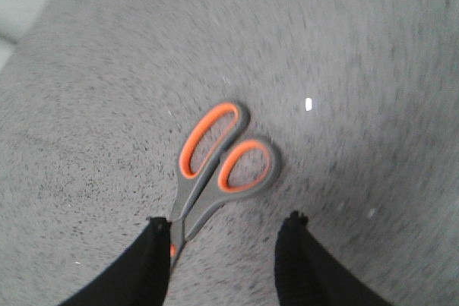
Which side of the fingers is the handles at (229, 158) on, and how far over?
The side-to-side move that centers the gripper on the handles at (229, 158) is 0.6 cm to the right.
Would the handles at (229, 158) remain out ahead of the end effector after it moves 9 cm forward? Return a boolean.
True
